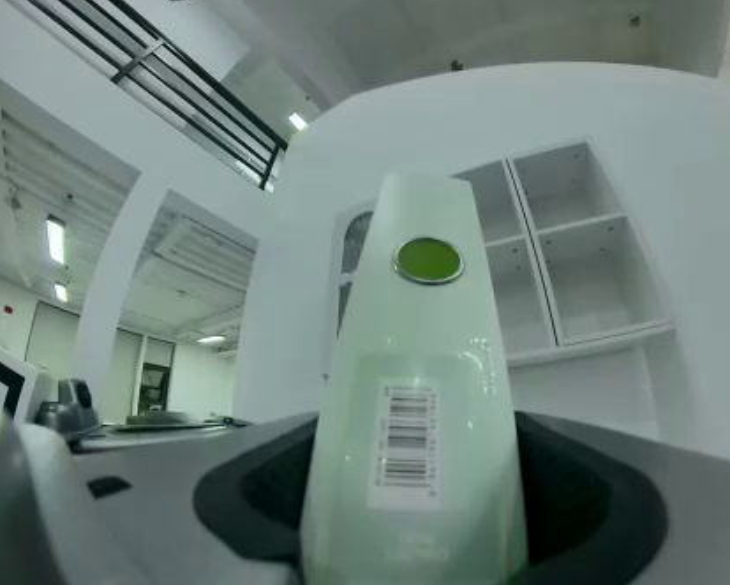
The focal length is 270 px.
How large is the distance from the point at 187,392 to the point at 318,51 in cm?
601.9

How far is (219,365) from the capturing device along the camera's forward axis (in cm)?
509.4

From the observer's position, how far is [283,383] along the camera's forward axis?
4.485 feet

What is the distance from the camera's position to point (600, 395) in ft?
1.857

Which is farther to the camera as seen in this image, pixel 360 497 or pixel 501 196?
pixel 501 196

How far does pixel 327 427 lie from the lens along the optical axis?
0.086 meters

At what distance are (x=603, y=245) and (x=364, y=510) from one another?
0.915 meters

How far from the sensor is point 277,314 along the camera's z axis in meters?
1.589

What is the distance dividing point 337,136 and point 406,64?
3.081 m

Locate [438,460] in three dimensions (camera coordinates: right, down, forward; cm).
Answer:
(2.1, 5.3, 7.4)

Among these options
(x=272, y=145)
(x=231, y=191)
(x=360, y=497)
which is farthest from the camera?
(x=272, y=145)

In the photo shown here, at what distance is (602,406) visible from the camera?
554 millimetres

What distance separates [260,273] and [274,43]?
3157 mm

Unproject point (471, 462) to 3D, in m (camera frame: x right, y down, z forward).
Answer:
(0.032, 0.056, 0.074)

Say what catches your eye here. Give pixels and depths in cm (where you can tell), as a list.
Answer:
- barcode label (406, 441): 7.8 cm
- green round sticker (429, 261)

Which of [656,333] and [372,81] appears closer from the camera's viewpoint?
[656,333]

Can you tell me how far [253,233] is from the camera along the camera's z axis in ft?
6.795

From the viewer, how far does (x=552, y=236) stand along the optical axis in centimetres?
59.4
